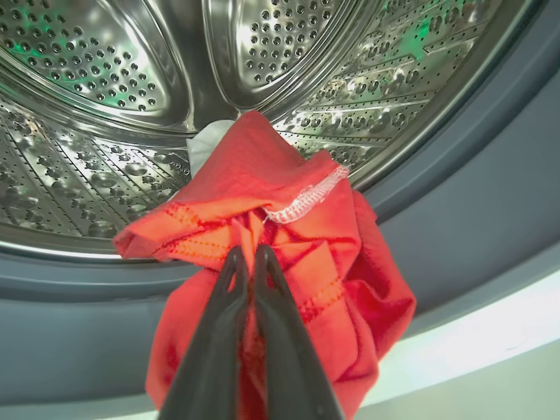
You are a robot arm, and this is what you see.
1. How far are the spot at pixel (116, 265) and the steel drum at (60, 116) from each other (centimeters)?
28.5cm.
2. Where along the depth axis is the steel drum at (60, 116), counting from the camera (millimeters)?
337mm.
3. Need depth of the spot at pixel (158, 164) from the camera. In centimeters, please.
37.8cm.
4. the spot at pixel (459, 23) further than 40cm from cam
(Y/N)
N.
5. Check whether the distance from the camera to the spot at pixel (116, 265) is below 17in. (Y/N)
Y.
